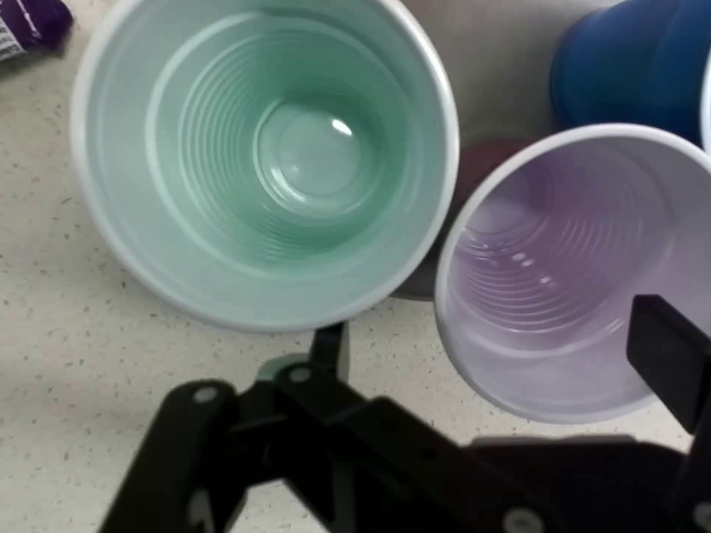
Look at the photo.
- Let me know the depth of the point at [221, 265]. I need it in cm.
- approximately 16.8 centimeters
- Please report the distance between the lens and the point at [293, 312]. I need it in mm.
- approximately 164 millimeters
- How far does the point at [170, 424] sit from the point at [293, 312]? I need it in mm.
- approximately 68 millimeters
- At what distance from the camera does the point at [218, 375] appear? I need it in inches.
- approximately 11.3 inches
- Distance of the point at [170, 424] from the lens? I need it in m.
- approximately 0.100 meters
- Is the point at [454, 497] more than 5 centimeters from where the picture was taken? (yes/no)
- yes
